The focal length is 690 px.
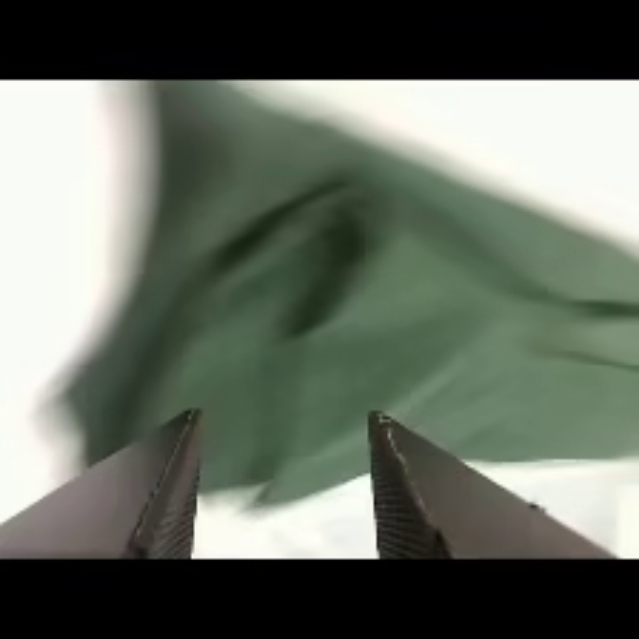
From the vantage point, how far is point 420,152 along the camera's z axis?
29.6cm

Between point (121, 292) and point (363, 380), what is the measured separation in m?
0.141

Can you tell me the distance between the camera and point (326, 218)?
0.934 ft

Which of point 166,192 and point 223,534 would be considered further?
point 223,534

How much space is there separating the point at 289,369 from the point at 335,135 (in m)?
0.107

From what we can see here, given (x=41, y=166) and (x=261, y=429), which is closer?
(x=41, y=166)

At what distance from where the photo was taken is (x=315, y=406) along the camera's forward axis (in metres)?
0.336

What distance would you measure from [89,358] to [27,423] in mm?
33

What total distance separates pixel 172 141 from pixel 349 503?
0.249 metres

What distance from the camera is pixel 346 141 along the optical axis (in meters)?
0.276

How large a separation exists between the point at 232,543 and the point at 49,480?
0.122 metres

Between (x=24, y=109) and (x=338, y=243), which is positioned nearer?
(x=24, y=109)

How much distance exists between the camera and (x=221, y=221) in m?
0.263

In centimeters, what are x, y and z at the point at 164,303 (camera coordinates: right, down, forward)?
(-5.1, -1.0, 26.3)

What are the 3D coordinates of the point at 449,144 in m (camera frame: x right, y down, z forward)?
(0.067, -0.082, 0.302)

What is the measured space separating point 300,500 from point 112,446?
132 millimetres

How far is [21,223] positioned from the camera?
0.724 ft

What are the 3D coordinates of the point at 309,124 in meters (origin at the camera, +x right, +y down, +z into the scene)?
(0.005, -0.079, 0.262)

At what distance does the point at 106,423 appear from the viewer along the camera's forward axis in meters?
0.275

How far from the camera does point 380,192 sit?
0.970 feet

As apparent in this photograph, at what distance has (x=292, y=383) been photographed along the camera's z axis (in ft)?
1.052
